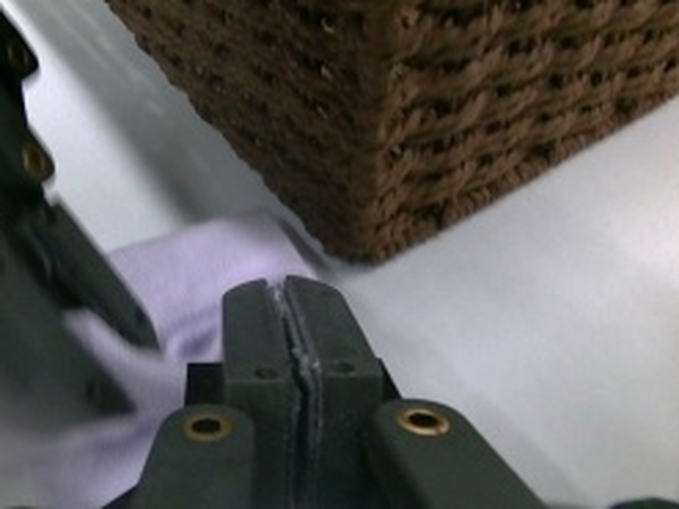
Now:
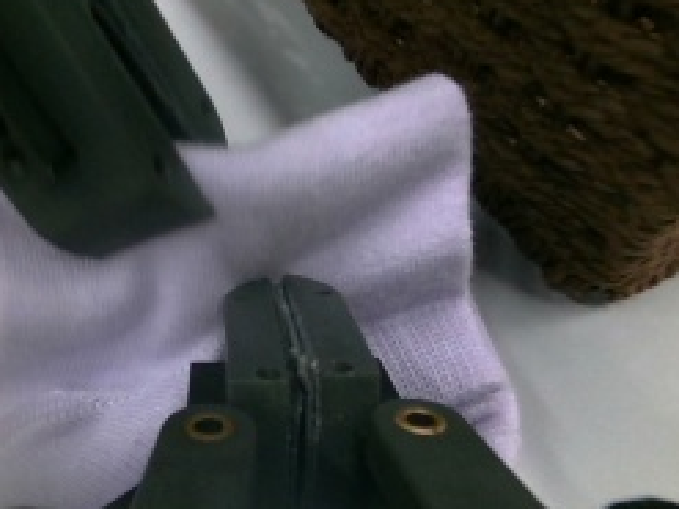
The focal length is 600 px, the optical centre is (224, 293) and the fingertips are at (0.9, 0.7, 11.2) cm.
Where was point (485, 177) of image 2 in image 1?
[279, 183]
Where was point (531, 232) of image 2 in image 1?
[312, 220]
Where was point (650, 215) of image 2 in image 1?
[359, 195]
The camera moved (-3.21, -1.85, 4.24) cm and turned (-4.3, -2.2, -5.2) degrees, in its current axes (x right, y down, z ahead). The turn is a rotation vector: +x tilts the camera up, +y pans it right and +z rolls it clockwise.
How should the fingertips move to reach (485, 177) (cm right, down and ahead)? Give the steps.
Same point in image 1: (279, 183)
Lens distortion: small
With the camera's turn undone = (279, 183) rotated by (4.3, 2.2, 5.2) degrees = (315, 142)
Shift in x = 315 - 485 = -170 px
Pixels from centre = 315 - 224 = 91 px
Depth = (focal length × move right - pixels from centre × move ahead) / shift = (600 × (-3.21) - 91 × 4.24) / (-170) = (-1926 - 385.84) / (-170) = -2311.84 / (-170) = 13.6 cm
Right of the camera = (x - centre x) × depth / focal length = (485 - 224) × 13.6 / 600 = 5.9 cm
Down from the camera = (y - centre y) × depth / focal length = (177 - 293) × 13.6 / 600 = -2.6 cm
Offset = (right, down, depth) - fingertips = (5.9, -2.6, 13.6) - (0.9, 0.7, 11.2) = (5.0, -3.3, 2.4) cm
Between the fingers? no
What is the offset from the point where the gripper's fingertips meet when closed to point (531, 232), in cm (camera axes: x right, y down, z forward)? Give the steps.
Same point in image 1: (312, 220)
Lens distortion: small
With the camera's turn undone = (312, 220) rotated by (4.3, 2.2, 5.2) degrees = (345, 183)
Shift in x = 345 - 531 = -186 px
Pixels from centre = 345 - 224 = 121 px
Depth = (focal length × move right - pixels from centre × move ahead) / shift = (600 × (-3.21) - 121 × 4.24) / (-186) = (-1926 - 513.04) / (-186) = -2439.04 / (-186) = 13.1 cm
Right of the camera = (x - centre x) × depth / focal length = (531 - 224) × 13.1 / 600 = 6.7 cm
Down from the camera = (y - centre y) × depth / focal length = (232 - 293) × 13.1 / 600 = -1.3 cm
Offset = (right, down, depth) - fingertips = (6.7, -1.3, 13.1) - (0.9, 0.7, 11.2) = (5.8, -2.0, 1.9) cm
Between the fingers? no
